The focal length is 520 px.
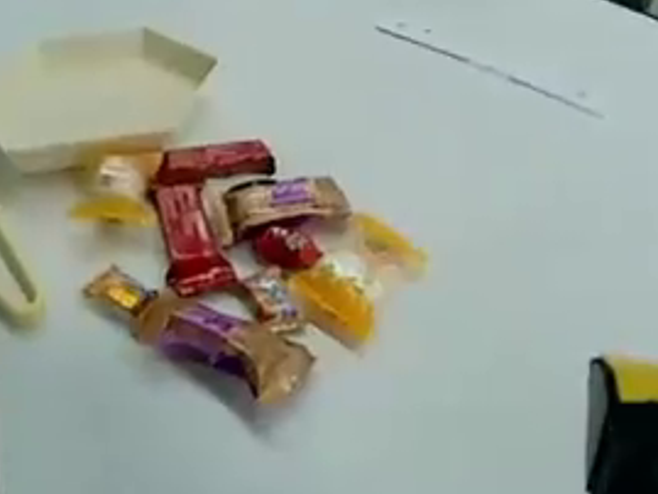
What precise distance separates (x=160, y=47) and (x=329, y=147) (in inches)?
7.70

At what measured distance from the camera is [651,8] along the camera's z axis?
2.408m

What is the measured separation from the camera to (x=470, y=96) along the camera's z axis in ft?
1.544

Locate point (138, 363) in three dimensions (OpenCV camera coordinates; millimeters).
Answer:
(-90, 59, 233)

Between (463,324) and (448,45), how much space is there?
1.339ft

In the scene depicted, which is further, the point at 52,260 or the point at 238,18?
the point at 238,18

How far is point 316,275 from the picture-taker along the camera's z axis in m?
0.271

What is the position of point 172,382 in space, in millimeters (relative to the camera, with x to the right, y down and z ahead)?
(-71, 66, 228)

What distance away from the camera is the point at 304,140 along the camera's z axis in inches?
15.21

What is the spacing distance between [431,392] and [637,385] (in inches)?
6.03

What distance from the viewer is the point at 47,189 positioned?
31.1 centimetres

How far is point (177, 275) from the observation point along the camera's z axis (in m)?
0.266

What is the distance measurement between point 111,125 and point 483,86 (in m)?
0.359

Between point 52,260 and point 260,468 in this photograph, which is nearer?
point 260,468

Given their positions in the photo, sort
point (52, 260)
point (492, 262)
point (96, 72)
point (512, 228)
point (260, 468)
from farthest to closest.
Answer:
point (96, 72)
point (512, 228)
point (492, 262)
point (52, 260)
point (260, 468)

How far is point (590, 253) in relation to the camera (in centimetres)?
32.0

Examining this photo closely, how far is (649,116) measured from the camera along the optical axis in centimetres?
48.9

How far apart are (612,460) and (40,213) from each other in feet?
1.063

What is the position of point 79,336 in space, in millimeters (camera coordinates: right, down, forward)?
(-123, 50, 237)

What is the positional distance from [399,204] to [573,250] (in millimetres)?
125

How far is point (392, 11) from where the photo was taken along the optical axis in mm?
638

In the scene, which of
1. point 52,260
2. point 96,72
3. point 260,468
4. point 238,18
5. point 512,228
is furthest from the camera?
point 238,18

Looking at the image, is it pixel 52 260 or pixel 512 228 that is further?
pixel 512 228
